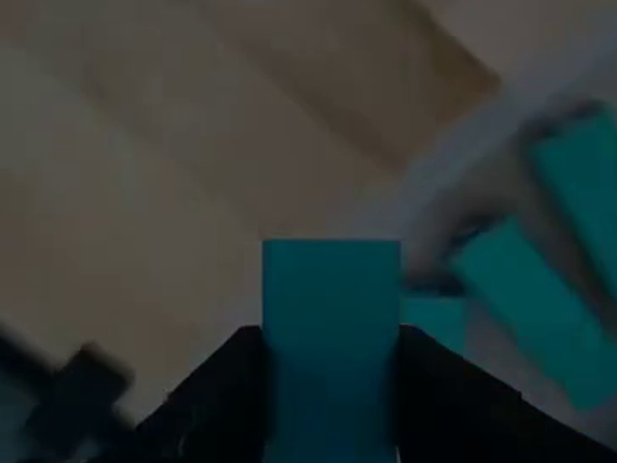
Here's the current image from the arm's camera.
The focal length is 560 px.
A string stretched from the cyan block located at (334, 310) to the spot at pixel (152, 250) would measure 13.8 cm.
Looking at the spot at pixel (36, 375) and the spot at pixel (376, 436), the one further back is the spot at pixel (36, 375).
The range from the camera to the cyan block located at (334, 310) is 8.9 cm.
